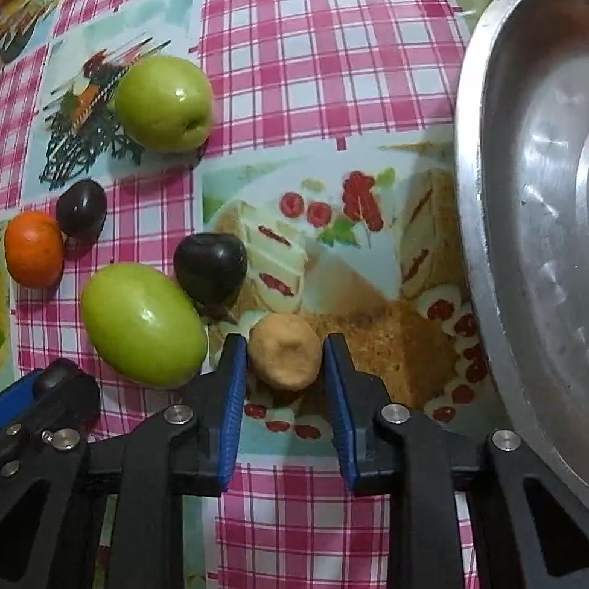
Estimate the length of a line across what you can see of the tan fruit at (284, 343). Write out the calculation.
Actual span ≈ 2.7 cm
Endpoints: (283, 391), (286, 313)
Span in pixels = sqrt((286 - 283)^2 + (391 - 313)^2) = 78 px
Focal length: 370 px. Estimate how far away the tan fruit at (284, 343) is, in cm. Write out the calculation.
Distance = focal length * actual span / span in pixels = 370 * 2.7 / 78 = 12.8 cm
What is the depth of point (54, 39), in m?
0.197
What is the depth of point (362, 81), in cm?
13.9
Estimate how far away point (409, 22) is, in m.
0.136
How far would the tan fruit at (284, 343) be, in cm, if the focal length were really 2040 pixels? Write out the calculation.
Distance = focal length * actual span / span in pixels = 2040 * 2.7 / 78 = 70.6 cm
